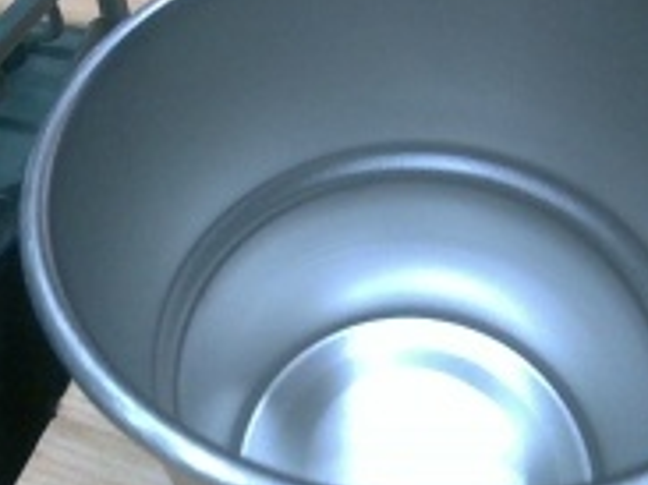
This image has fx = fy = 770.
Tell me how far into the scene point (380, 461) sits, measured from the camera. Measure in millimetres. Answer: 113
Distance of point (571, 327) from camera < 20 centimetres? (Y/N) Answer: Y
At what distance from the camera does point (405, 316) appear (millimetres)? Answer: 123
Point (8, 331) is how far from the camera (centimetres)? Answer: 7.3
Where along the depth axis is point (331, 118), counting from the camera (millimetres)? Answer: 104
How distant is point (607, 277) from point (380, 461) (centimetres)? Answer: 4.1
